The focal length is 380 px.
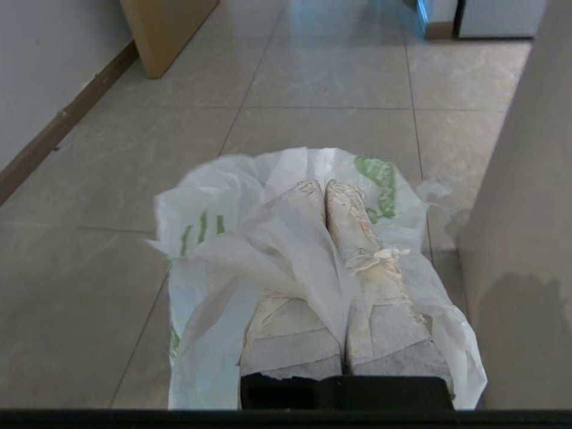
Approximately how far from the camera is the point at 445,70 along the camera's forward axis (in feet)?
4.80

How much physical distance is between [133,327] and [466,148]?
3.326ft

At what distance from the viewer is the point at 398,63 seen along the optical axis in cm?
153.3

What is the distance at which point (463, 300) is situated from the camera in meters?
0.79

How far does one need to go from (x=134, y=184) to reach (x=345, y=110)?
0.73m

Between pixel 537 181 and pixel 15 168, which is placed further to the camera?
pixel 15 168

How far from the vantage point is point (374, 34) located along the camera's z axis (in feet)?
5.73

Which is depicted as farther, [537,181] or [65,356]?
[65,356]

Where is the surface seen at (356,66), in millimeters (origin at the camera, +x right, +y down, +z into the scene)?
(280, -595, 1548)

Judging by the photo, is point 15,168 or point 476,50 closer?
point 15,168

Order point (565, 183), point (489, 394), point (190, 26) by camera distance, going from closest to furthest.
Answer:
point (565, 183), point (489, 394), point (190, 26)

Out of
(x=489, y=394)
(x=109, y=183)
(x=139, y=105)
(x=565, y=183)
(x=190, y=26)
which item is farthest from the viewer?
(x=190, y=26)

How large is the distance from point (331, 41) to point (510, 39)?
0.75 m

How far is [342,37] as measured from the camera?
175.5cm

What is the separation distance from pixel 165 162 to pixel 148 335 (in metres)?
0.59

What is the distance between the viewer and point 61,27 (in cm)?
132.4

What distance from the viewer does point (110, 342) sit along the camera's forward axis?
0.79 metres

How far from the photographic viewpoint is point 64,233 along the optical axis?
3.362 ft

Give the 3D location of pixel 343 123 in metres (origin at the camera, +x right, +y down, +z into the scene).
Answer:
(0.188, -0.299, 1.271)

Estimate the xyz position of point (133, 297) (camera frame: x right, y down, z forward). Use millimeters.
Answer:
(-343, 187, 865)

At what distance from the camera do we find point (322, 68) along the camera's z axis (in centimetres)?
155.6

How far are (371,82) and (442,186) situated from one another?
600 millimetres
